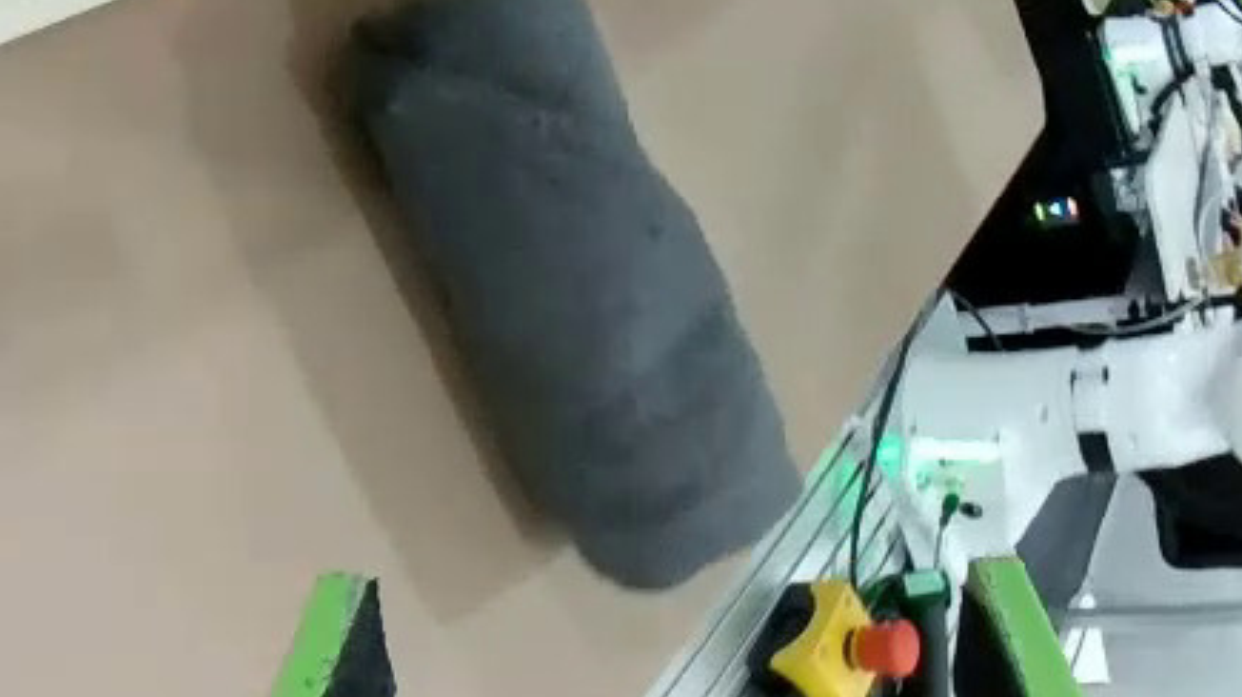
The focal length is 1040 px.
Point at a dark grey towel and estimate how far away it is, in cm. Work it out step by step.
Position in the image: (612, 361)
Opposite edges: (455, 325), (691, 218)
Size in pixels = √((691 − 455)² + (325 − 218)²) = 259 px
True size ≈ 8.4 cm
Distance = focal length × true size / size in pixels = 1040 × 8.4 / 259 = 33.7 cm
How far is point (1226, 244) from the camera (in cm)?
219.0
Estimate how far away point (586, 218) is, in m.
0.310
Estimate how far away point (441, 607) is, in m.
0.335
